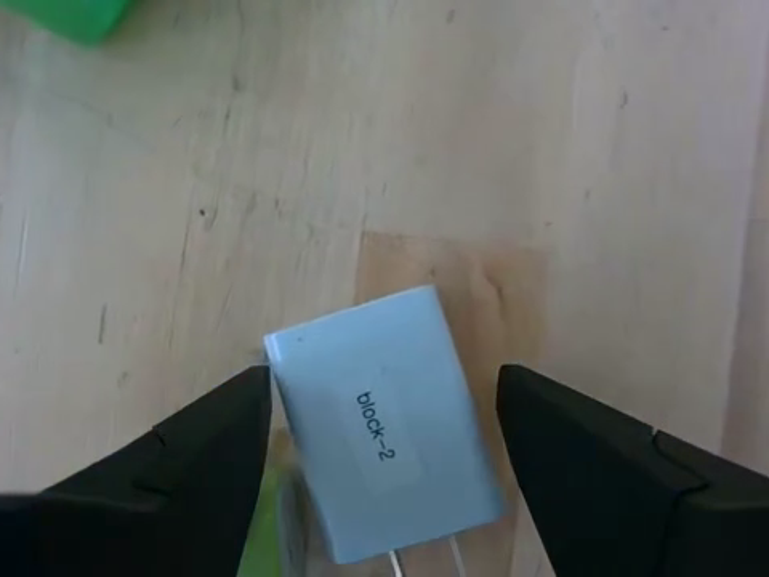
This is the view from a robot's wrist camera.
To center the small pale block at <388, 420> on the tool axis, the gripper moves 0.1 cm left and 0.2 cm down.
